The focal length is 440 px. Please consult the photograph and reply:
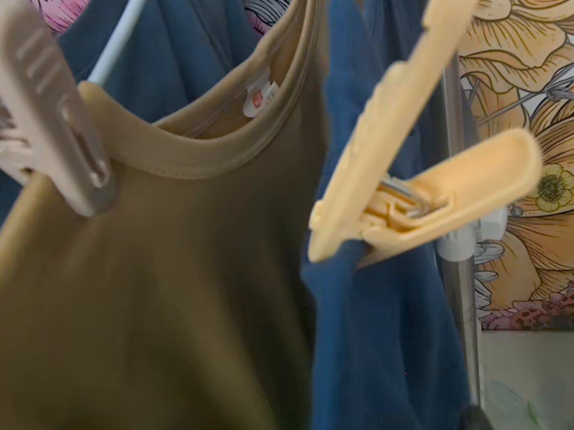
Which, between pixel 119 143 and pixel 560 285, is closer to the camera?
pixel 119 143

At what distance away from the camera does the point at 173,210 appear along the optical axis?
7.13 inches

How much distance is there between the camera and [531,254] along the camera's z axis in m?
0.543

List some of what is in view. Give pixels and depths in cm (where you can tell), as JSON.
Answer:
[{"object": "tan t-shirt", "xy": [130, 306]}, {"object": "small white neck tag", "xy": [260, 96], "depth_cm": 22.7}]

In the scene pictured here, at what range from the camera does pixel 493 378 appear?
1.923 ft

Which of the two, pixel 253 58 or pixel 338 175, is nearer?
pixel 338 175

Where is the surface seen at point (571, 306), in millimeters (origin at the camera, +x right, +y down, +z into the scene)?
(410, 127, 578)

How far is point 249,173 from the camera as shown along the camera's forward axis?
0.724 ft

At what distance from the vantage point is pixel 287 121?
9.27 inches

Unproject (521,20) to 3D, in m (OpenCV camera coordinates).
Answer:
(0.225, -0.176, 0.377)

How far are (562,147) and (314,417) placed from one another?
0.481 meters

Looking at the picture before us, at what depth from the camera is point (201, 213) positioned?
0.196 m

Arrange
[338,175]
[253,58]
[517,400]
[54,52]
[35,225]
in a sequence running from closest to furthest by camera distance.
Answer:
1. [338,175]
2. [54,52]
3. [35,225]
4. [253,58]
5. [517,400]

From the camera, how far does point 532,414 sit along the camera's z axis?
1.755 ft

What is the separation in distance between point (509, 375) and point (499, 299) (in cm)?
9.6

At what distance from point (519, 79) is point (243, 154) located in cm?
34.1

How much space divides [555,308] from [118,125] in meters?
0.641

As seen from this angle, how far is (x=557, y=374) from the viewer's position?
0.556m
